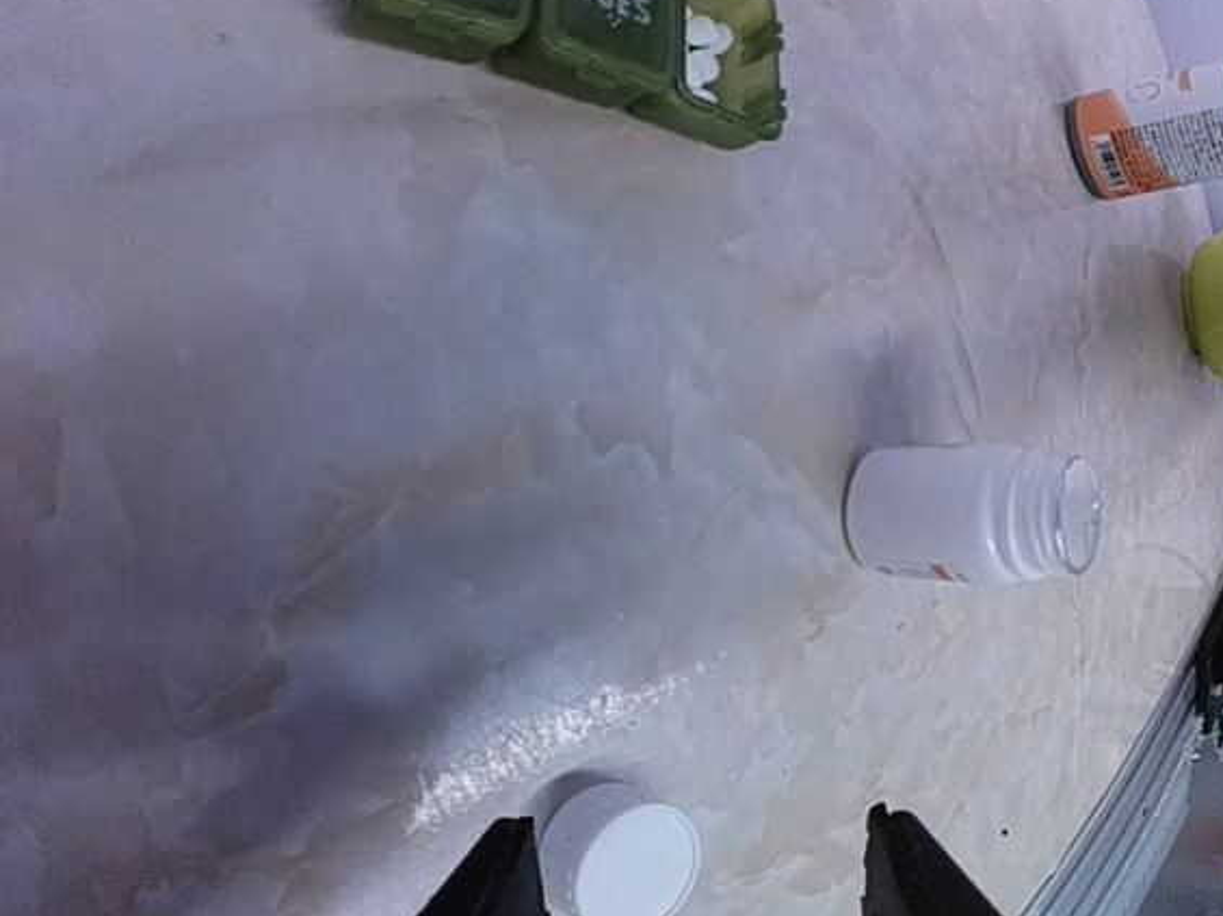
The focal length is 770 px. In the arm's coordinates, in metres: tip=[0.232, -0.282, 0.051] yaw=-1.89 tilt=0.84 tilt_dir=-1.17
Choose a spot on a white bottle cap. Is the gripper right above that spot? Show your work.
White bottle cap: at (617, 849)
Going straight down, the gripper lands at: (541, 766)
Gap right in the picture ~ 0.008 m
Gap up in the picture ~ -0.015 m
Picture right, in the arm's axes = (cos(yaw), sin(yaw)) = (cos(-1.89), sin(-1.89)) = (-0.314, -0.949)
Picture up, in the arm's axes = (-sin(yaw), cos(yaw)) = (0.949, -0.314)
Move = gap right * picture right + gap up * picture up = 0.008 * (-0.314, -0.949) + (-0.015) * (0.949, -0.314) = (-0.017, -0.003) m
Target = tip + move = (0.232, -0.282) + (-0.017, -0.003) = (0.215, -0.285) m
Length of the move = sqrt((-0.017)**2 + (-0.003)**2) = 0.017 m
Lined up (within 0.02 m)? 0.017 < 0.02, so yes
